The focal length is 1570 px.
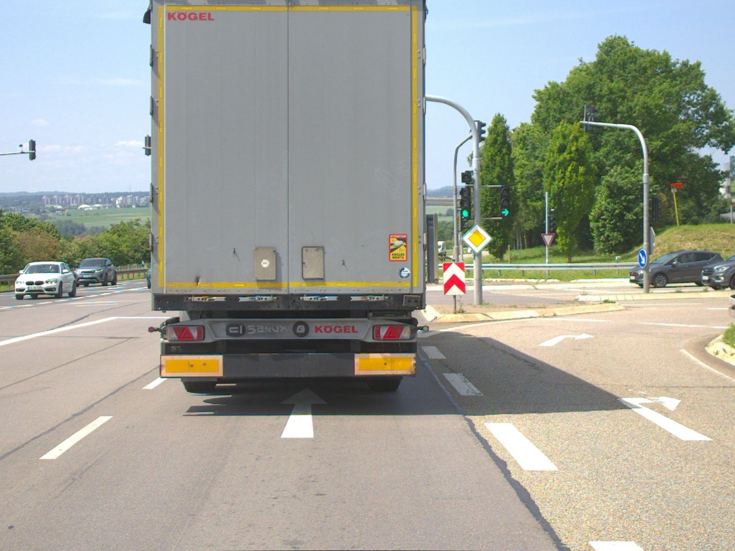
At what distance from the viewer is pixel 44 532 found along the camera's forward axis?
871 centimetres

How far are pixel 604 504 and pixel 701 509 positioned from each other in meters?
0.60

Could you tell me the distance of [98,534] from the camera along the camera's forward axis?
8.62 m

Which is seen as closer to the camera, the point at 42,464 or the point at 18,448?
the point at 42,464

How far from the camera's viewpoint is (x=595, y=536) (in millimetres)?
8691

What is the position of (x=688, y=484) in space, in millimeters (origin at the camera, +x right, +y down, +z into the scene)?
(2176, 1406, 10719)

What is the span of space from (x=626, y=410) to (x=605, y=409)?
0.21 meters

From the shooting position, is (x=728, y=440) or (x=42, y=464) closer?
(x=42, y=464)

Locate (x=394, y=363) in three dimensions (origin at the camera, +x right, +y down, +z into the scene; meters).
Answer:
(0.25, 0.80, 14.37)

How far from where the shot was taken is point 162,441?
12.8m

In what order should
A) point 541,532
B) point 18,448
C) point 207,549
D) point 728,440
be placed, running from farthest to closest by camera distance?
point 728,440 → point 18,448 → point 541,532 → point 207,549

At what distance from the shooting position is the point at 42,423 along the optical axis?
14.2m

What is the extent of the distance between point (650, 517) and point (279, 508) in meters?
2.23

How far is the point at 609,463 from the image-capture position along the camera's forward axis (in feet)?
38.5

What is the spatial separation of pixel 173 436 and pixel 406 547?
17.8 ft

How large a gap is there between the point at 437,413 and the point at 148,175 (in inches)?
139

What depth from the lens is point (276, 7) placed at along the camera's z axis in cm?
1416

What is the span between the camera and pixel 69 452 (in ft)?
39.7

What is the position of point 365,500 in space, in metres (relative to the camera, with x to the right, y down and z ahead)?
(-0.01, 1.40, 9.83)

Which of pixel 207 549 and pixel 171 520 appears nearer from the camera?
pixel 207 549

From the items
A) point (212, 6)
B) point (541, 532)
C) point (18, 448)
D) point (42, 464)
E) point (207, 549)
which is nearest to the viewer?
point (207, 549)

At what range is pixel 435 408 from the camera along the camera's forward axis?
51.3ft

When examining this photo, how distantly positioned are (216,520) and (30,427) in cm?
515
